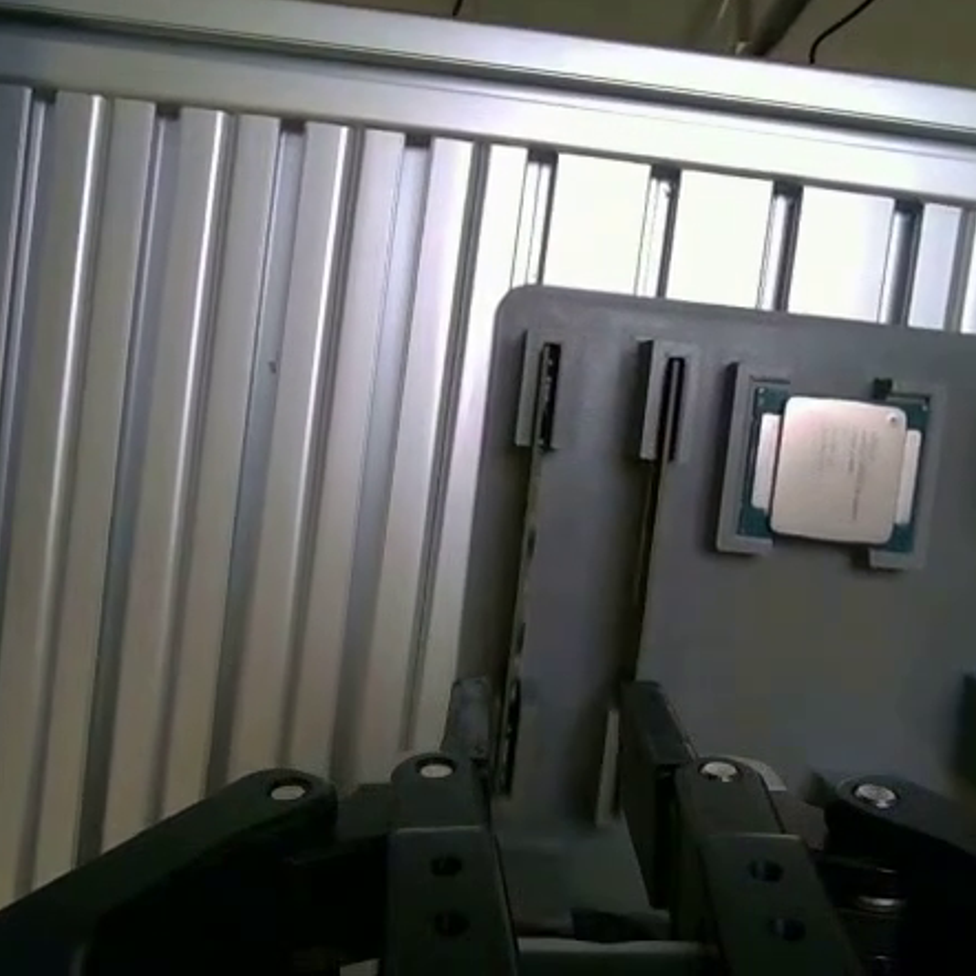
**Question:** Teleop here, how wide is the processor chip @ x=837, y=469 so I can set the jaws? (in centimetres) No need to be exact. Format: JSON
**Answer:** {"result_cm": 4}

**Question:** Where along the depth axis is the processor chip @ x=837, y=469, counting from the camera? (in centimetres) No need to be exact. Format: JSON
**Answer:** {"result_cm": 26}

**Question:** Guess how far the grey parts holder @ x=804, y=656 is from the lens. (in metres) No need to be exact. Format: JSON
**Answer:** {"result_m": 0.28}

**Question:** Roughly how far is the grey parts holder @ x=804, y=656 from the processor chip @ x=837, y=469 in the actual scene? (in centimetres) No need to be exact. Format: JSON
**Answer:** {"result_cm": 6}

